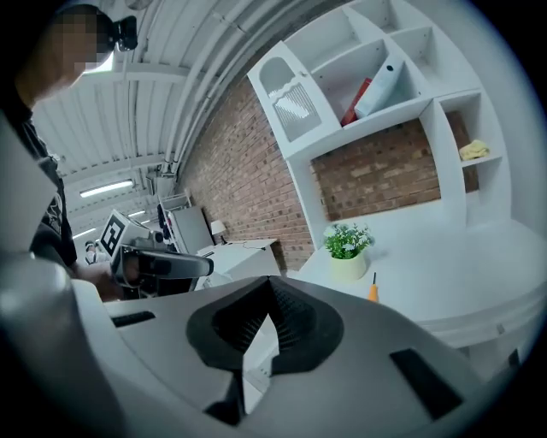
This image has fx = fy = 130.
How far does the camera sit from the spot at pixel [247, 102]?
Somewhere near 101.7cm.
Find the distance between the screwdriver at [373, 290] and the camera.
I'd say 26.2cm.
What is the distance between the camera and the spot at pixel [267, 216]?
Somewhere near 127.2cm.
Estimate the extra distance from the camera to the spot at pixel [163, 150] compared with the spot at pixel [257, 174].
Something like 92.6cm.
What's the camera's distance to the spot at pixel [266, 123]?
The depth is 97.4cm.
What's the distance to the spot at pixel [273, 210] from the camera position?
120.6cm, roughly.
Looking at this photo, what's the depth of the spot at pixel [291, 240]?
I'd say 115.8cm.
